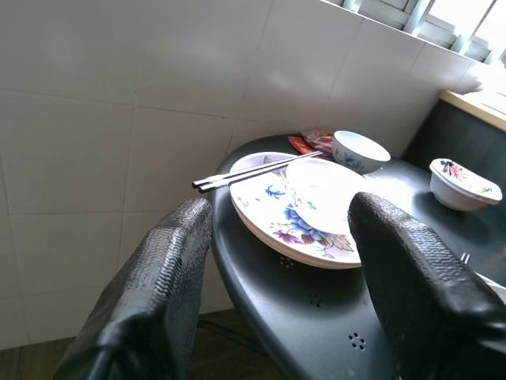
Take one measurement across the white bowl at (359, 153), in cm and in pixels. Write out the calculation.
Physical size ≈ 9.5 cm
Opposite edges: (333, 140), (382, 165)
Size in pixels = √((382 − 333)² + (165 − 140)²) = 55 px
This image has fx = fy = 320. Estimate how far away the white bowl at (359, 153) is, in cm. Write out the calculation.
Depth = focal length × physical size / size in pixels = 320 × 9.5 / 55 = 55.3 cm
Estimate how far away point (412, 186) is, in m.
0.648
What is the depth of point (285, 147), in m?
0.603
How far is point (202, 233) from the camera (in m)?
0.090
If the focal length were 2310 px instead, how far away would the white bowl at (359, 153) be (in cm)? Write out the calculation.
Depth = focal length × physical size / size in pixels = 2310 × 9.5 / 55 = 399.0 cm
